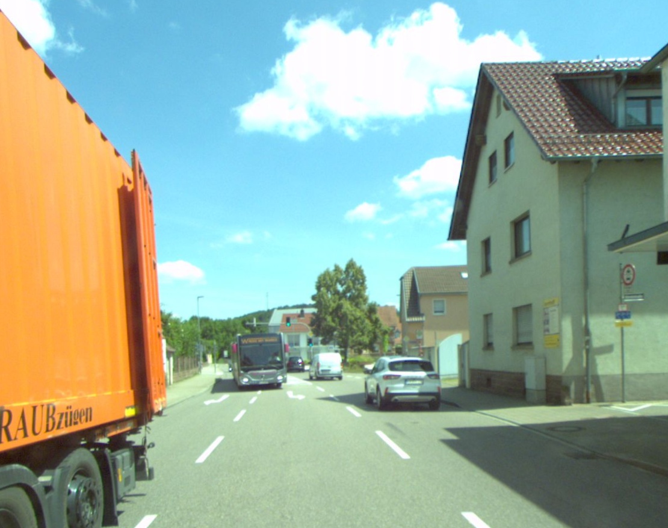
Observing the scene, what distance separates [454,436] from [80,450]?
8.48 meters

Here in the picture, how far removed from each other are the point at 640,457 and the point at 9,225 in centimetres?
935

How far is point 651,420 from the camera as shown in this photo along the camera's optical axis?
1229cm

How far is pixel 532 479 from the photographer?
7.53 meters

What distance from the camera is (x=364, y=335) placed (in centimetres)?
5368

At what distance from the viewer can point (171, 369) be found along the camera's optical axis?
34.9m

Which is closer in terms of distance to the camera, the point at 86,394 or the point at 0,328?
the point at 0,328

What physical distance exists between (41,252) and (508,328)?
17.5 metres

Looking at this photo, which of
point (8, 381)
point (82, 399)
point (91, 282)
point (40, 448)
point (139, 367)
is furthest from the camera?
point (139, 367)

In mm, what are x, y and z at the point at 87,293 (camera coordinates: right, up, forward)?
(-2190, -280, 4777)

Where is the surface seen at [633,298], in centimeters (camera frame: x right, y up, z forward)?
(798, -106, 1516)

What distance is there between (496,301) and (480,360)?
3038mm

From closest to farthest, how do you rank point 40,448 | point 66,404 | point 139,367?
point 40,448
point 66,404
point 139,367

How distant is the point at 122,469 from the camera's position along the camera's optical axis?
17.0 feet

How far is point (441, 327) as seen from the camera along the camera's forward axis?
48439 mm

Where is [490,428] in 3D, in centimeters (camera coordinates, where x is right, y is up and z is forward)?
(356, -382, 1222)

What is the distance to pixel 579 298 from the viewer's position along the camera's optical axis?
15.4 m

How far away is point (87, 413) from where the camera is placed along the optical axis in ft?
14.4

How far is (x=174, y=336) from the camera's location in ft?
126

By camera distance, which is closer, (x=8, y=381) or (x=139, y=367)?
(x=8, y=381)

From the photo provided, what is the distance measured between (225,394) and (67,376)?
23187mm

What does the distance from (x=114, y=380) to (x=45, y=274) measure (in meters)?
1.60

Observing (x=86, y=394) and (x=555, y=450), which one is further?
(x=555, y=450)
